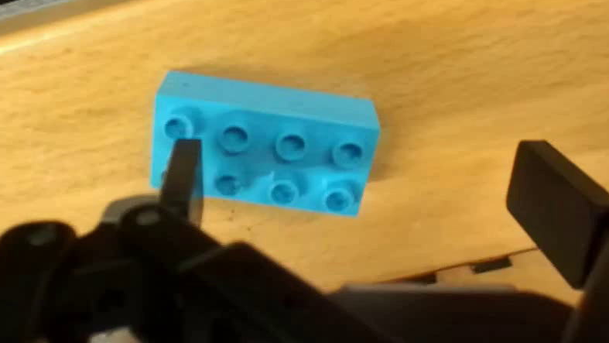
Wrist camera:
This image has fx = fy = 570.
What's the real length of the blue lego brick, longest dimension? Answer: about 6.9 centimeters
gripper aperture needed for the blue lego brick? Answer: about 3.9 centimeters
